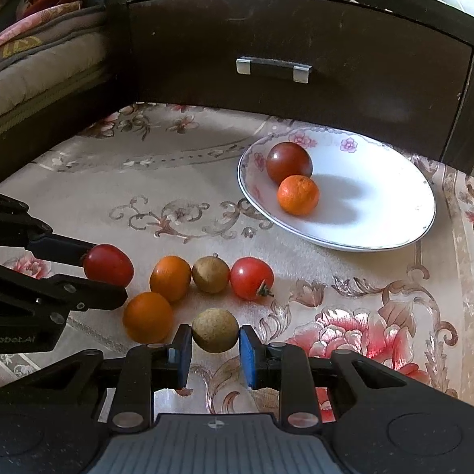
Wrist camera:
If the image is read out row by row starting from the top, is the small tomato seen at (251, 278) reached after the mandarin seen at (297, 195)?
Answer: Yes.
If each object's y is its pixel distance from the top edge of the image, which is nearer zero, the mandarin seen at (297, 195) or the small tomato seen at (251, 278)?
Answer: The mandarin.
